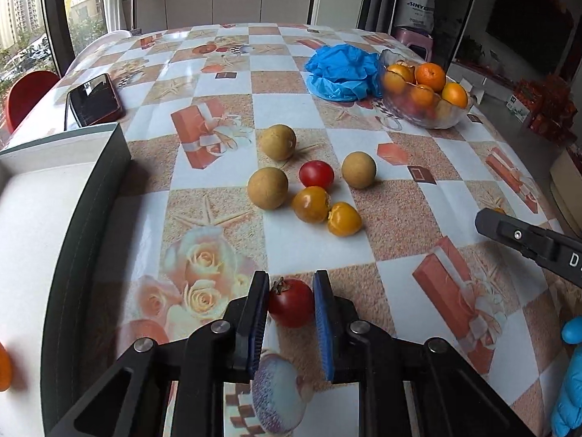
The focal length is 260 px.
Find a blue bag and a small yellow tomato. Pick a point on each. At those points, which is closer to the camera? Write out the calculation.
Blue bag: pixel (344, 72), depth ~ 25.0 cm
Small yellow tomato: pixel (344, 222), depth ~ 14.5 cm
Compare the depths: 14.5 < 25.0
Closer: small yellow tomato
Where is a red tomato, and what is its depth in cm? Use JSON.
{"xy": [292, 298], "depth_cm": 11.1}
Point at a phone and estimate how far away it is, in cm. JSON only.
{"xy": [94, 102], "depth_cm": 21.9}
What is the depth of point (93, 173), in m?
0.121
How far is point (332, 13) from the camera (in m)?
1.117
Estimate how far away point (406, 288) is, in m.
0.138
